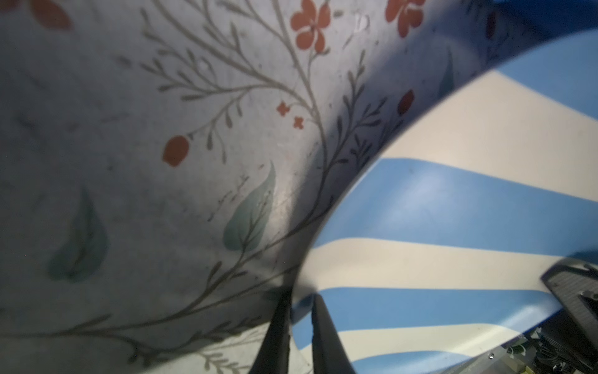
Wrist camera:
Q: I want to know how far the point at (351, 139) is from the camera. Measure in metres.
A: Close to 0.078 metres.
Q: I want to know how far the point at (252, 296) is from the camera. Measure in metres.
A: Close to 0.087 metres.
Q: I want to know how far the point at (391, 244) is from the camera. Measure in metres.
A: Close to 0.089 metres.
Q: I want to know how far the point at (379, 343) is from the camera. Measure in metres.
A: Close to 0.124 metres.
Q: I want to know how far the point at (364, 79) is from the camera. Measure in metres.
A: Close to 0.072 metres.
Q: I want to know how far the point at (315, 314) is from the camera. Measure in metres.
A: Close to 0.081 metres.
